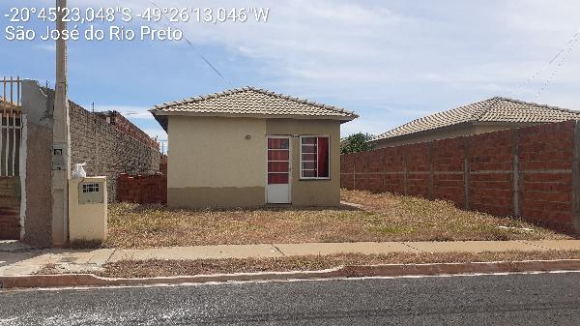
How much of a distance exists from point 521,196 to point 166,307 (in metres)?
10.2

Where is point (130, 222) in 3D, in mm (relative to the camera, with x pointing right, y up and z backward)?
(-3661, -1358, -12555)

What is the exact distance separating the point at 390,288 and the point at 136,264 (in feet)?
12.2

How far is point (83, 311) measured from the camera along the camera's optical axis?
5.88 m

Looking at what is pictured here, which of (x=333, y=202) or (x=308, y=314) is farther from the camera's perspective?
(x=333, y=202)

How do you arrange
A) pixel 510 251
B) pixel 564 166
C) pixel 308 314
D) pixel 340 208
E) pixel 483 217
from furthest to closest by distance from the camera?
pixel 340 208 → pixel 483 217 → pixel 564 166 → pixel 510 251 → pixel 308 314

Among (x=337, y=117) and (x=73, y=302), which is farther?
(x=337, y=117)

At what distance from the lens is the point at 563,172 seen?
11727 millimetres

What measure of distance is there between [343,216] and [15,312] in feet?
31.1

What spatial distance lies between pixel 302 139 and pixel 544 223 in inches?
292

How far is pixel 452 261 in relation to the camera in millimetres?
8391

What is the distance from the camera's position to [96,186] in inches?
388

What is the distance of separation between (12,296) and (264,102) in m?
11.8

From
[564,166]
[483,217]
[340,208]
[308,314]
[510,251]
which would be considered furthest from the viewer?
[340,208]

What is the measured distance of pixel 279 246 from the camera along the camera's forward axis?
10.1 m

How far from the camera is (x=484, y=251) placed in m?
9.41

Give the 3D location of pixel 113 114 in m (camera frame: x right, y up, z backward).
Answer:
(-6.82, 1.87, -21.08)

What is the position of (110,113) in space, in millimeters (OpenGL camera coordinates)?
(-6927, 1904, -21062)

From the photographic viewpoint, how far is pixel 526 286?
7.06m

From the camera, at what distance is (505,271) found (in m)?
8.20

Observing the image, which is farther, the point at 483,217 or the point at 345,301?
the point at 483,217

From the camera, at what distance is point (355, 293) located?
6.69m

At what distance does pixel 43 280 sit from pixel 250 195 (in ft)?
31.7
